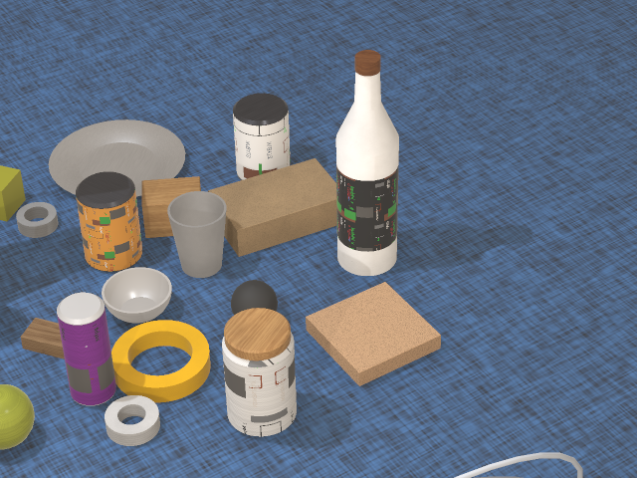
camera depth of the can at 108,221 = 1.87 m
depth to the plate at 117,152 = 2.12 m
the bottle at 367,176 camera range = 1.81 m
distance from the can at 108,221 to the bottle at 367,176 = 0.33 m
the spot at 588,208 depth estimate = 2.01 m
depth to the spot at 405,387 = 1.76 m
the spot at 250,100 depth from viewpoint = 2.03 m
